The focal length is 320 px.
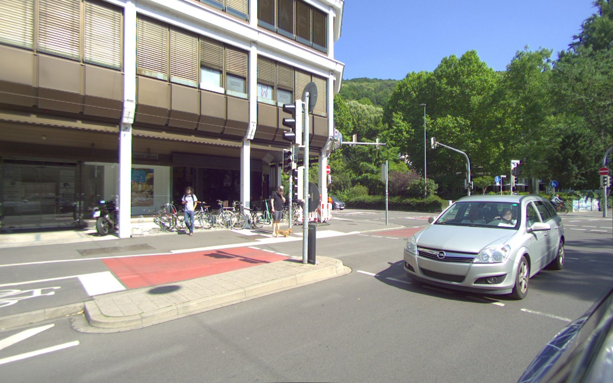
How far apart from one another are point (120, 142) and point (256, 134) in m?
5.20

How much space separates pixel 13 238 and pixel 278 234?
27.3 feet

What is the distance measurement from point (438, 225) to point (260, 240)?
250 inches

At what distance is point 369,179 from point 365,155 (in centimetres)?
357

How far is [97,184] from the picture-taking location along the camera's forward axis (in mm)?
15338

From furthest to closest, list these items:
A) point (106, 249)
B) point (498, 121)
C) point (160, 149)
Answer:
point (498, 121) → point (160, 149) → point (106, 249)

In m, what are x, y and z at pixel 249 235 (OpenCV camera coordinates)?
(-1.93, 1.68, 11.62)

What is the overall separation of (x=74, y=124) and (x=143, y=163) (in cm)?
380

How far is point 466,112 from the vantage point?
226ft

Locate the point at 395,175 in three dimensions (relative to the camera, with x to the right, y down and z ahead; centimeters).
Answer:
(1064, -139, 3643)

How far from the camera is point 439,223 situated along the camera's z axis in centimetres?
576

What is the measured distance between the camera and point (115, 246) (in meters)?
9.04

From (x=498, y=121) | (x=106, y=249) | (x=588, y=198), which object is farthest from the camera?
(x=498, y=121)

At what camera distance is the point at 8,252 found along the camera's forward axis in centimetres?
792

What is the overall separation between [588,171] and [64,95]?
1527 inches

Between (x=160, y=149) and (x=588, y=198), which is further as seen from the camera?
(x=588, y=198)

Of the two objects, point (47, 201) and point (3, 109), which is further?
point (47, 201)

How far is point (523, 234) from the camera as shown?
5081mm

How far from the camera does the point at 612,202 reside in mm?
29772

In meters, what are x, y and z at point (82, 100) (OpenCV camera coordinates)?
(-6.65, -2.54, 9.57)

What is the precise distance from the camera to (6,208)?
14615 mm

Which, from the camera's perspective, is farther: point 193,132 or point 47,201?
point 47,201

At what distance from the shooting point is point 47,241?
9637 mm
